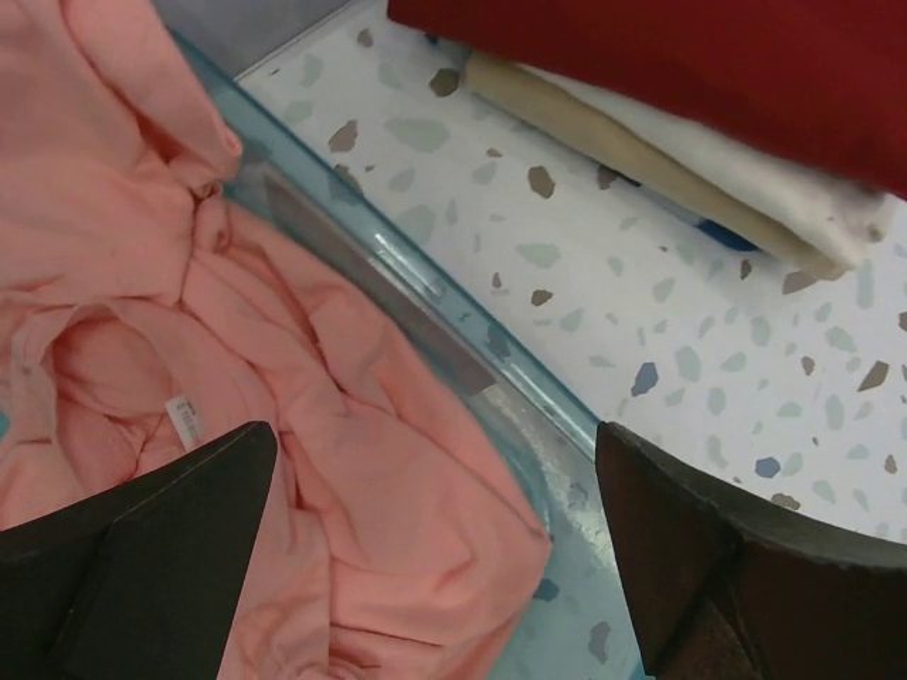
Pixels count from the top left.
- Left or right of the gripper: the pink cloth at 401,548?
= left
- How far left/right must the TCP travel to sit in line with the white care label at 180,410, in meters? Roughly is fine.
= 0.11 to the left
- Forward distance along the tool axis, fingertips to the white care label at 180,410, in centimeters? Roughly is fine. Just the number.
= 6
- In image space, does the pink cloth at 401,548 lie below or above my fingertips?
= below
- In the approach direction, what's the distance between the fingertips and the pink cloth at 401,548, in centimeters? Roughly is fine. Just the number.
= 2
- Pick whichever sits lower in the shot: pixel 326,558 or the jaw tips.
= pixel 326,558
